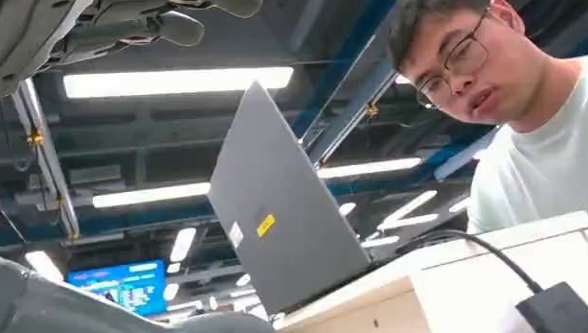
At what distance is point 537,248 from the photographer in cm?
37.5

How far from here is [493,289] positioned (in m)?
0.34

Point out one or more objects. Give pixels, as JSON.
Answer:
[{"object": "laptop", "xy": [281, 207]}]

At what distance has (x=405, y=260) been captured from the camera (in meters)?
0.35

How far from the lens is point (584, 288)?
14.58 inches

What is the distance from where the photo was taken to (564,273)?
14.59 inches
